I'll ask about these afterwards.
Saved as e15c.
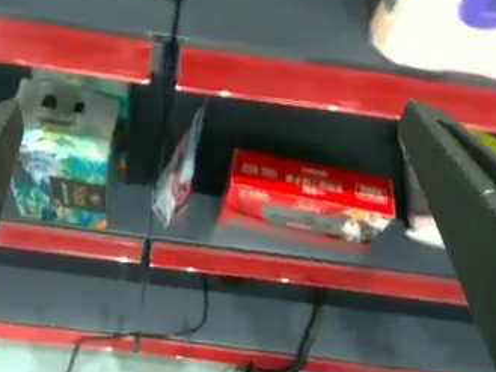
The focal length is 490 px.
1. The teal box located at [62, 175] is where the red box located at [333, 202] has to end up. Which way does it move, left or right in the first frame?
Left
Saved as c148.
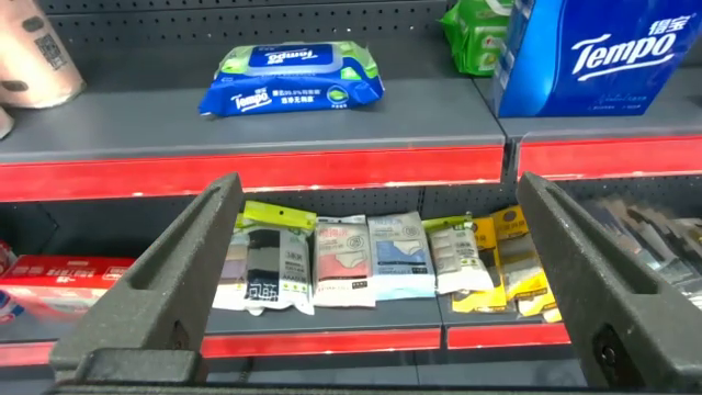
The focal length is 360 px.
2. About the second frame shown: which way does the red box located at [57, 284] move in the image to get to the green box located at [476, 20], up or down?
Up
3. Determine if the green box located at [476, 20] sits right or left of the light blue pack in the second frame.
Right
